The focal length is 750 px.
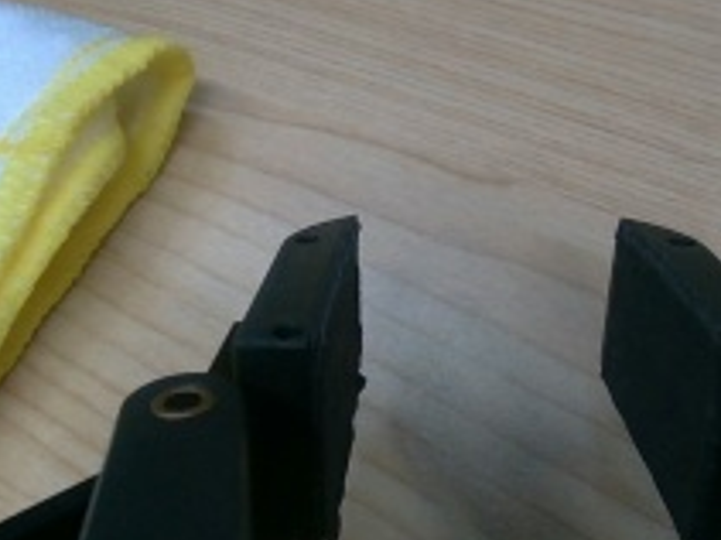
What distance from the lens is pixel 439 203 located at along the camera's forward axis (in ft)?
0.456

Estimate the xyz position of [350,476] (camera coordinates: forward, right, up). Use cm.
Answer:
(11.5, -0.1, -3.2)

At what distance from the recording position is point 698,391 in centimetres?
7.2

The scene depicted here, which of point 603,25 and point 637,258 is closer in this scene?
point 637,258

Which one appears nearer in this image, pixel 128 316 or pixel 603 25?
pixel 128 316

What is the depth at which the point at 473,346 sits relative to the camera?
123 millimetres

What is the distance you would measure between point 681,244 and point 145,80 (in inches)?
3.98

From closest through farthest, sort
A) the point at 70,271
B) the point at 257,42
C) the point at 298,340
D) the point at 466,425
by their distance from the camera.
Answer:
the point at 298,340 < the point at 466,425 < the point at 70,271 < the point at 257,42

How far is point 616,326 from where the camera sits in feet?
0.305

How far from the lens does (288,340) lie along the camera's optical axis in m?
0.073

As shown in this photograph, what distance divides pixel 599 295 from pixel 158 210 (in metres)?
0.085

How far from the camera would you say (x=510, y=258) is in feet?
0.429

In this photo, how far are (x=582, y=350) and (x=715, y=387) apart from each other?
51mm

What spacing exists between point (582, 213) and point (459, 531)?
6.0cm

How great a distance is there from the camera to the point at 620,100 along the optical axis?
0.146 metres

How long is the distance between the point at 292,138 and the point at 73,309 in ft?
0.173

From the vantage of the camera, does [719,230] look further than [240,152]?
No

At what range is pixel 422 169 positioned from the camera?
0.144 m

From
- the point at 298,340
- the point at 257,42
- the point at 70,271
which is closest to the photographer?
the point at 298,340

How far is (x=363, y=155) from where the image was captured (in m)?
0.147

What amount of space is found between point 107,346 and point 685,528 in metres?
0.098

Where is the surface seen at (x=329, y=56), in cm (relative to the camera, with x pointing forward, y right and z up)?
(16.3, -0.6, 4.7)

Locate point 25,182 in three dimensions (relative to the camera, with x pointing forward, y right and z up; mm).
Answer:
(125, -55, 14)
